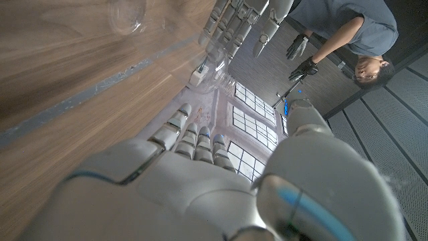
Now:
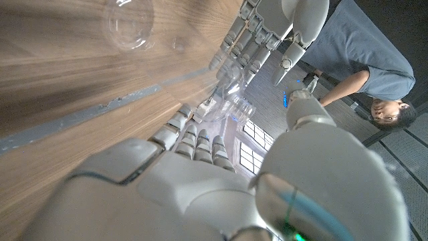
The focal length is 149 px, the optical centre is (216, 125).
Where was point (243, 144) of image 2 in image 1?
[235, 108]
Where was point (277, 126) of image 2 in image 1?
[268, 90]
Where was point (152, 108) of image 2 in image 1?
[154, 75]
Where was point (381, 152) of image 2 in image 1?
[361, 111]
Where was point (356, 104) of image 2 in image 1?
[343, 63]
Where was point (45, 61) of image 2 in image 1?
[88, 39]
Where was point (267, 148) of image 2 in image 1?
[257, 110]
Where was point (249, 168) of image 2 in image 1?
[242, 128]
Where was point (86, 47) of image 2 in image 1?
[111, 24]
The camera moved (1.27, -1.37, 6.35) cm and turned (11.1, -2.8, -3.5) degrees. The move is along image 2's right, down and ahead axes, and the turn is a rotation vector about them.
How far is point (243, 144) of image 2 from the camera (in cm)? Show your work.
Same point in image 1: (235, 108)
Lens distortion: small
With the camera's turn undone = (235, 108) rotated by (-11.1, 2.8, 3.5) degrees = (243, 138)
Parallax in y = 138 − 144 = -6 px, too small to triangulate
Depth by eye ≈ 77.4 cm
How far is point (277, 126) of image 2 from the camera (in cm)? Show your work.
Same point in image 1: (268, 90)
Lens distortion: small
With the camera's turn undone = (268, 90) rotated by (-11.1, 2.8, 3.5) degrees = (276, 123)
Parallax in y = 123 − 126 = -3 px, too small to triangulate
Depth by eye ≈ 201.7 cm
